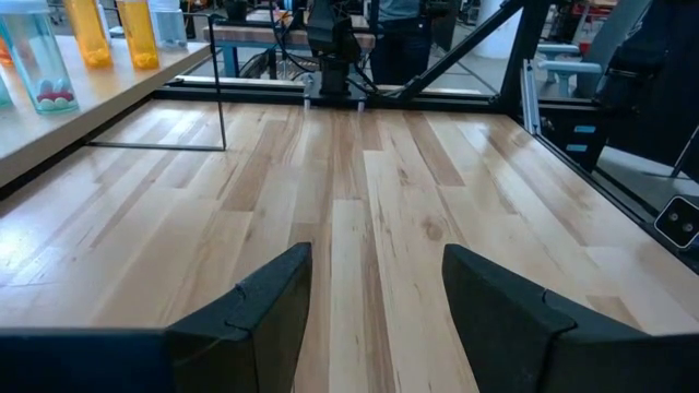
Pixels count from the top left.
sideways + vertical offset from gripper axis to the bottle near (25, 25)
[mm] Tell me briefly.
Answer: You'd move 189 mm to the left and 79 mm up.
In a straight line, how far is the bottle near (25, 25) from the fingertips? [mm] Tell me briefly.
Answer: Estimated at 235 mm.
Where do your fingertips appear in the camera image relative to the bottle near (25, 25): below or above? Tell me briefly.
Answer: The fingertips appear below the bottle near (25, 25) in the camera image.
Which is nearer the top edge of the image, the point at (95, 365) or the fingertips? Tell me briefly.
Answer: The fingertips are nearer the top of the image than the point at (95, 365).
